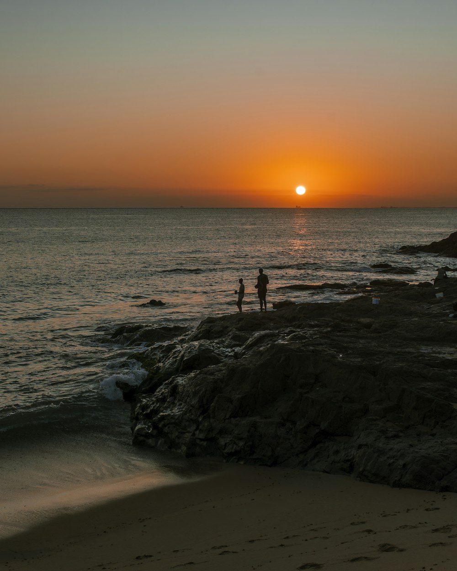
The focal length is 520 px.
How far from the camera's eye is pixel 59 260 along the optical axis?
5319cm

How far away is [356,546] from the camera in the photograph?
5.92 m

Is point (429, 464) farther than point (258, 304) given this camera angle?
No

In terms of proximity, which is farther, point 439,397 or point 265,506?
point 439,397

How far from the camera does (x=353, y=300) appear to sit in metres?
18.5

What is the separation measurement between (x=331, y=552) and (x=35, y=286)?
33.4 m

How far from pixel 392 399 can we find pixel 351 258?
48.9 meters

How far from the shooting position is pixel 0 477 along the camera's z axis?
9.64 meters

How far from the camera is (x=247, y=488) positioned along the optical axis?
8.36 meters

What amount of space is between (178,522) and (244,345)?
6102 mm

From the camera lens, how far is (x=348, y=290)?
31.1 metres

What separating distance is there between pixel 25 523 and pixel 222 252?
57.6 meters

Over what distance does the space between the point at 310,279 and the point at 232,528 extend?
33.7 m

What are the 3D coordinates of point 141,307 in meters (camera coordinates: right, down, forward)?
(-4.69, 1.19, 27.92)

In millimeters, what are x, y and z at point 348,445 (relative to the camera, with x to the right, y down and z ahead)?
(2013, 2670, 8672)

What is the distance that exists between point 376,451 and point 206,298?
23.1 meters

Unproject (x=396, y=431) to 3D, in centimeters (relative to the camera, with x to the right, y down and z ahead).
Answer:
(276, 239, 851)

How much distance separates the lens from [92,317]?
25406 millimetres

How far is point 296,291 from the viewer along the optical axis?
32.7 metres

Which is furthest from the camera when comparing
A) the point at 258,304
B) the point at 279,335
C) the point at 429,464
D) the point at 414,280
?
the point at 414,280

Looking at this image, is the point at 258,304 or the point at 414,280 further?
the point at 414,280

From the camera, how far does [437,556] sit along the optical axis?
5379mm

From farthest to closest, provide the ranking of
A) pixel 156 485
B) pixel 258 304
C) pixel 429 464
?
pixel 258 304 > pixel 156 485 > pixel 429 464
